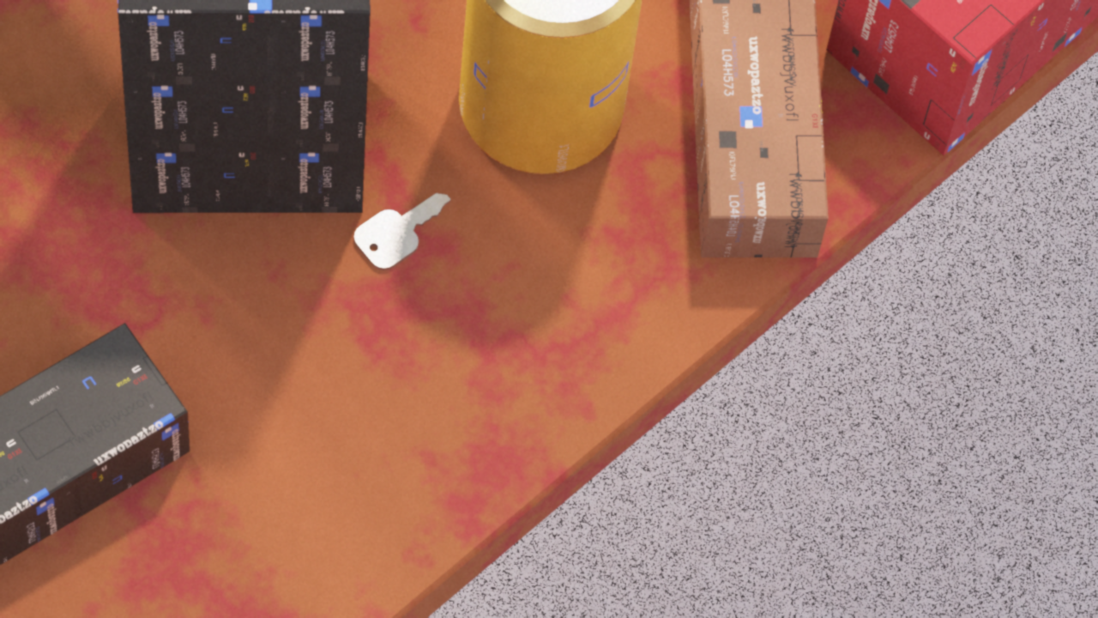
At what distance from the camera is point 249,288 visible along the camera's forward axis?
163.0cm

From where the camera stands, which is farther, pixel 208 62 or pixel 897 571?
pixel 897 571

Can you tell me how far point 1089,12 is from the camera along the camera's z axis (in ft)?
5.532

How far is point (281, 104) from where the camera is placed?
156.0 centimetres

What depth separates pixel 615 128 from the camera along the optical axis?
5.428 feet

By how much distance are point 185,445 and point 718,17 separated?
0.889 ft

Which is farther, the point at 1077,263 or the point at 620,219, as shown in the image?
the point at 1077,263

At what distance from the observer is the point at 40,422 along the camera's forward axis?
5.114 ft

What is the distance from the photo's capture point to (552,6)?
61.08 inches

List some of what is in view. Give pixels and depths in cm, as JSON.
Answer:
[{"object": "box", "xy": [245, 104], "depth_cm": 155.9}]

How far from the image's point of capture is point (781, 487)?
242.5 cm

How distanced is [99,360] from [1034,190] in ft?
3.458

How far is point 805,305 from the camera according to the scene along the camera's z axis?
8.116 ft

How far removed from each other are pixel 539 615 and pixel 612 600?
43mm

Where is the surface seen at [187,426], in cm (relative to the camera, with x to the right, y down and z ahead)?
(-13.6, 4.4, 157.6)

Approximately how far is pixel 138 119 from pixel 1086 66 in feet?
3.603

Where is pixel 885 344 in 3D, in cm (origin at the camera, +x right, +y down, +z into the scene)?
(19.8, 2.1, 246.6)
